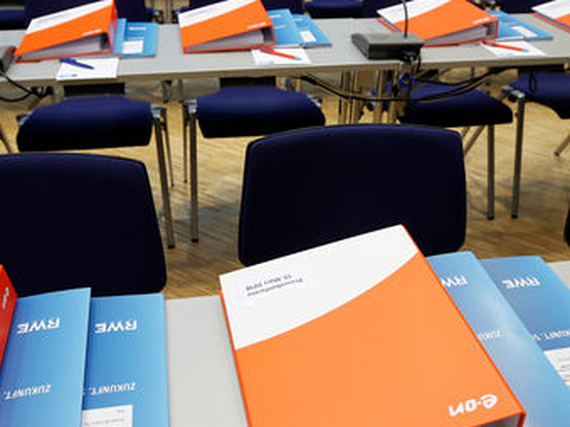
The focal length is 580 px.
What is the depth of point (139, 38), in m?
2.30
